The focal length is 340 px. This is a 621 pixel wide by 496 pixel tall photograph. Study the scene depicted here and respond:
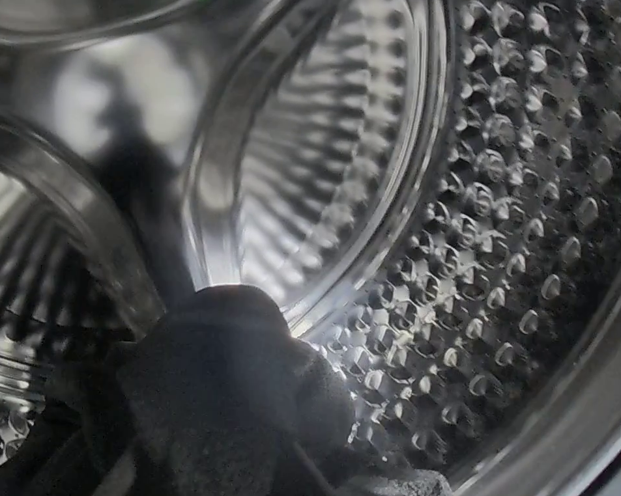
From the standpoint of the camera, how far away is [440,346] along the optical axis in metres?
0.24

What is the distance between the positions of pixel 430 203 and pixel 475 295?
0.255ft

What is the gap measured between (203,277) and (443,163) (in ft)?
0.64

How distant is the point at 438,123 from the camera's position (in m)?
0.25

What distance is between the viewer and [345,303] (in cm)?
29.8

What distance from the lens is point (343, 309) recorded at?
0.978ft

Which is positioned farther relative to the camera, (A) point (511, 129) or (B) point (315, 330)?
(B) point (315, 330)

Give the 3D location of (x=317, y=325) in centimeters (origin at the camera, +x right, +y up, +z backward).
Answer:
(0.8, -6.8, -30.4)

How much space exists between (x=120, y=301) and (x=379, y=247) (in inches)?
8.11

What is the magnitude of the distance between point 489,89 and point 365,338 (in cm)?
20.2

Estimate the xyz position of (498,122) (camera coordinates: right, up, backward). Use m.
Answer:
(0.129, 0.078, -0.213)

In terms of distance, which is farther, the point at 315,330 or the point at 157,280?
the point at 315,330

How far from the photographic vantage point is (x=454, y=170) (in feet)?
0.82

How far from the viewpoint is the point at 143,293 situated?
205 mm

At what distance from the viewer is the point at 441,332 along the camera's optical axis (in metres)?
0.24

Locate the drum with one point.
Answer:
(559, 102)

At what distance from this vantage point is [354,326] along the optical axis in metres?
0.29
